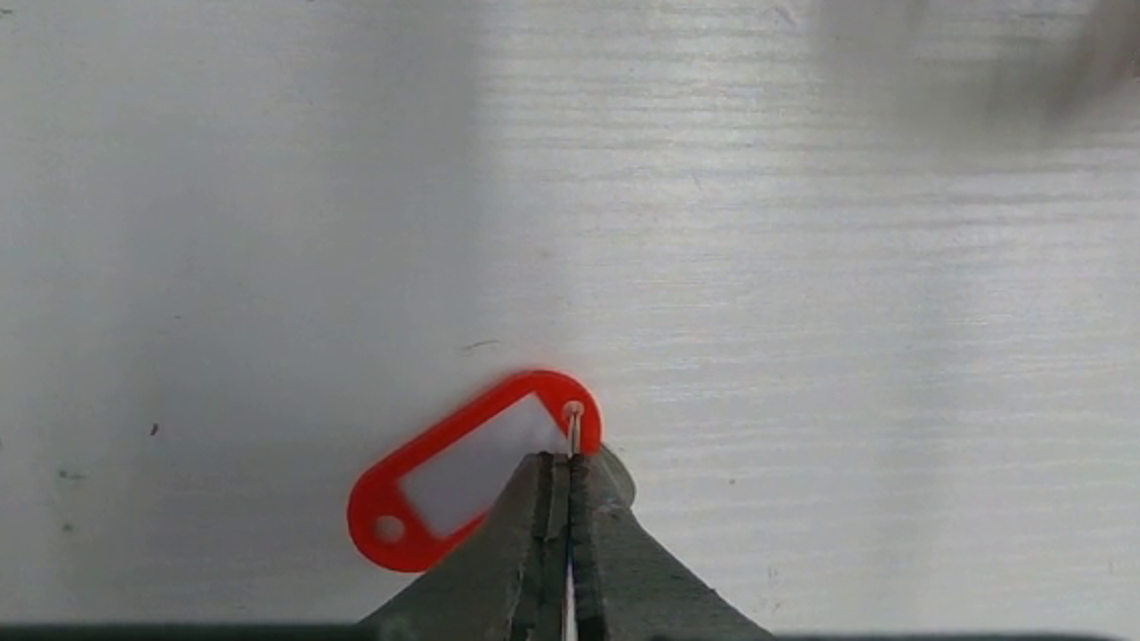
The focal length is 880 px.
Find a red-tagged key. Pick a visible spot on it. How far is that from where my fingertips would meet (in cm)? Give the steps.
Where the fingertips would meet: pixel (570, 474), depth: about 14.9 cm
Red-tagged key: pixel (428, 488), depth: about 15.6 cm
Forward = object depth - fingertip depth = 15.6 - 14.9 = 0.7 cm
Right of the fingertips: about -2.5 cm
Down from the fingertips: about 0.3 cm
Distance = sqrt(forward^2 + right^2 + down^2) = sqrt(0.7^2 + (-2.5)^2 + 0.3^2) = 2.6 cm
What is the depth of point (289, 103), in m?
0.131
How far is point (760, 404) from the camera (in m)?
0.167
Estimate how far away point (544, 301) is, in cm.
15.0
